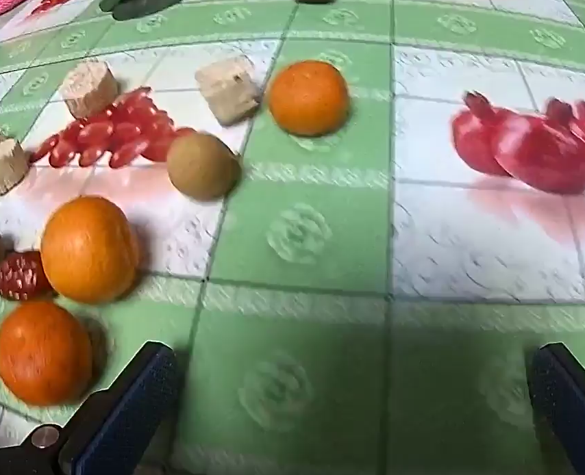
Say the depth of point x=179, y=250. No need to be exact.

14 cm.

what depth is point x=507, y=143 at
No need to be exact.

15 cm.

Quick one: point x=21, y=211 nearer the lens than point x=355, y=42? True or false?

True.

